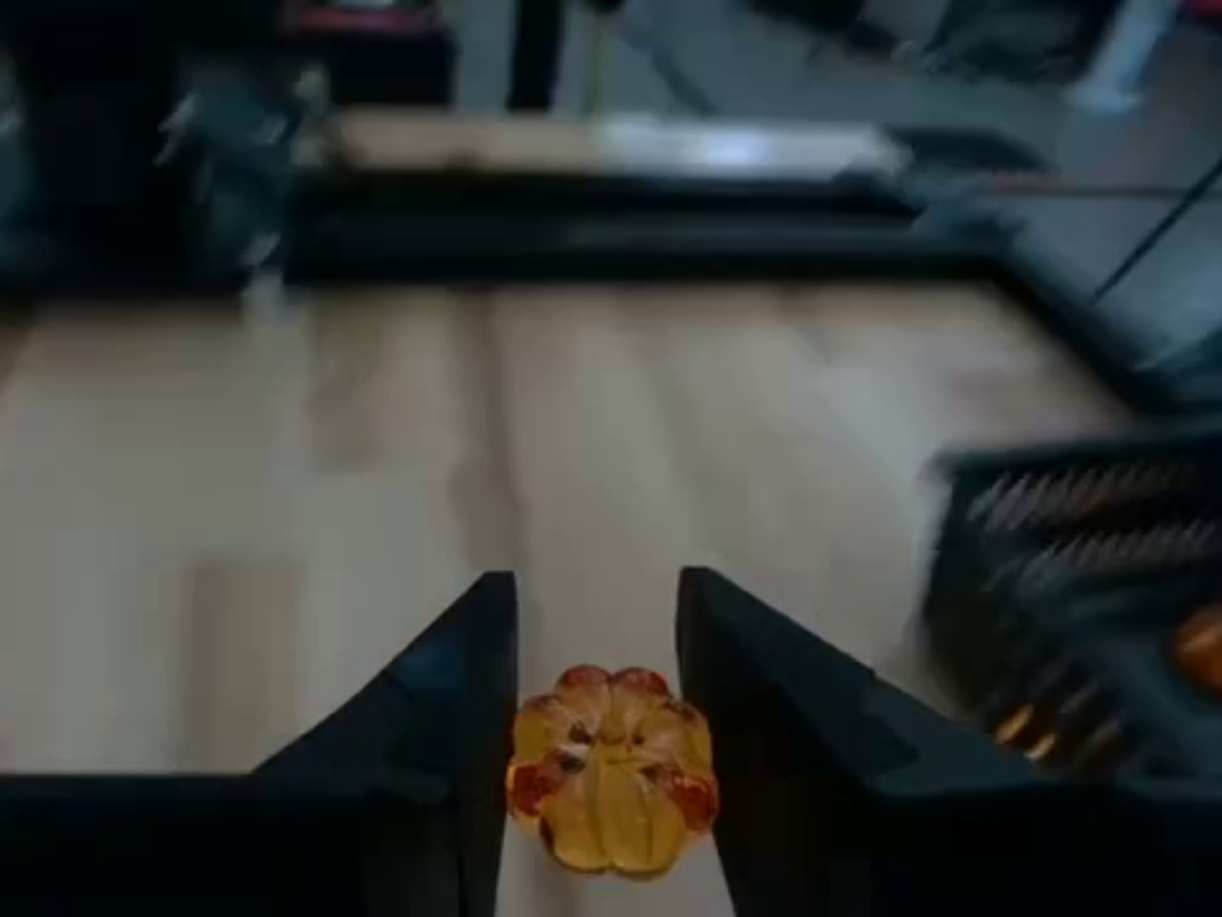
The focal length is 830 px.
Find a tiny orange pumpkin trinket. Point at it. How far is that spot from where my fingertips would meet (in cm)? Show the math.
Where the fingertips would meet: pixel (595, 604), depth ≈ 10.9 cm
Tiny orange pumpkin trinket: pixel (609, 780), depth ≈ 8.1 cm
Ahead = object depth - fingertip depth = 8.1 - 10.9 = -2.8 cm
Right of the fingertips ≈ -0.1 cm
Down from the fingertips ≈ 1.2 cm
Distance = √(ahead² + right² + down²) = √((-2.8)² + (-0.1)² + 1.2²) = 3.0 cm
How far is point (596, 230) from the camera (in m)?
0.338
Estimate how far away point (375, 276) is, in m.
0.316
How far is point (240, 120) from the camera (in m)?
0.328
